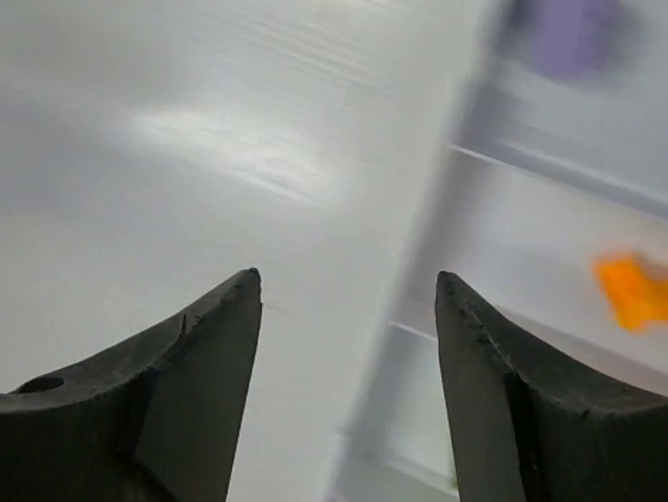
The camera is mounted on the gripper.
From the lens, point (400, 164) is about 242 mm away.
The scene depth at point (345, 492) is 282 mm.
By my estimate, point (237, 298) is 126 mm from the camera.
Relative to the camera, point (544, 13) sits at a depth of 199 mm.
As the crow flies, point (345, 492) to point (145, 200) is 179 mm.
